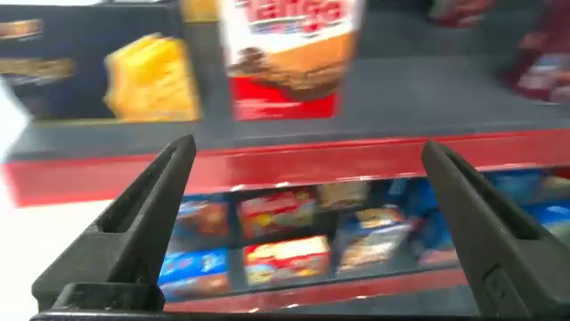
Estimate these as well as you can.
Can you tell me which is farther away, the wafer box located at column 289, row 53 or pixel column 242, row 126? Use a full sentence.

Out of the wafer box located at column 289, row 53 and pixel column 242, row 126, the one further from the camera is pixel column 242, row 126.

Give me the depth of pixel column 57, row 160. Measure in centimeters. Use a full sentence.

Pixel column 57, row 160 has a depth from the camera of 24.5cm.

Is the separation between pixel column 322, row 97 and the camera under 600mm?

Yes.

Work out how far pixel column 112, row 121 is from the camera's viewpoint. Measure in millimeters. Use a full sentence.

The camera is separated from pixel column 112, row 121 by 275mm.

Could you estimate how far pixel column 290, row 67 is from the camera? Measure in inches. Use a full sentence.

From the lens, pixel column 290, row 67 is about 9.8in away.

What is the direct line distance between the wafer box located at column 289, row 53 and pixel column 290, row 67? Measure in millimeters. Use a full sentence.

The wafer box located at column 289, row 53 and pixel column 290, row 67 are 12mm apart.

